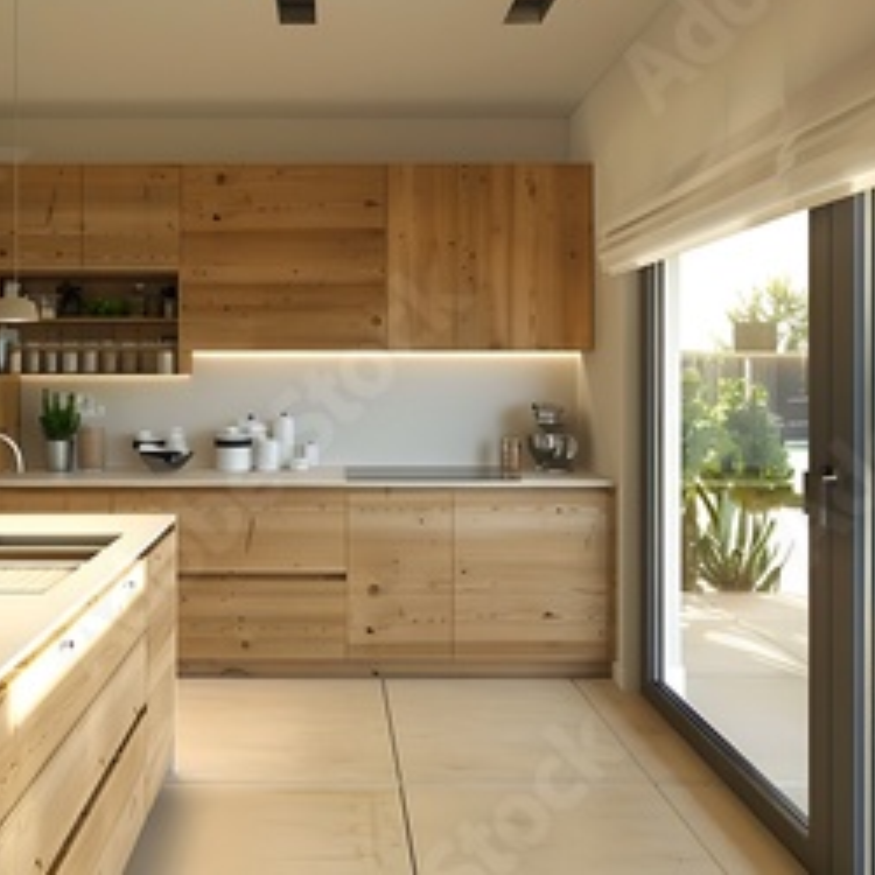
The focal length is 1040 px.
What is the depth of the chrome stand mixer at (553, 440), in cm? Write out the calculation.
Edges: (553, 404), (553, 469)
Physical size ≈ 32.3 cm
Apparent size = 469 - 404 = 65 px
Depth = focal length × physical size / apparent size = 1040 × 32.3 / 65 = 516.8 cm
